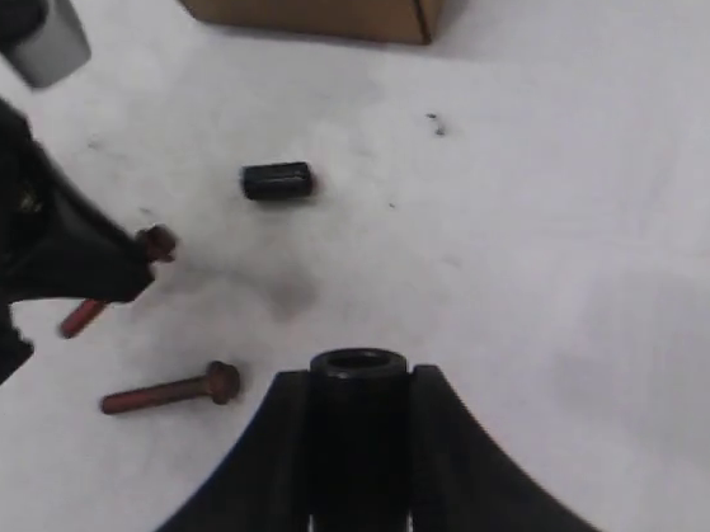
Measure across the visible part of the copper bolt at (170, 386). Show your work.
Real span ~ 5.4 cm
Opposite edges: (127, 391), (241, 380)
Span in pixels = sqrt((241 - 127)**2 + (391 - 380)**2) = 115 px
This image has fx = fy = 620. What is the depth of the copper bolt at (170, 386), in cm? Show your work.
Distance = focal length * real span / span in pixels = 620 * 5.4 / 115 = 29.1 cm
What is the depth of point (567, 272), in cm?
26.6
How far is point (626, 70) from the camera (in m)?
0.28
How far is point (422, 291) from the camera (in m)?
0.28
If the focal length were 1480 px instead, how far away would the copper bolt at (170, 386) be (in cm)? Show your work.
Distance = focal length * real span / span in pixels = 1480 * 5.4 / 115 = 69.5 cm
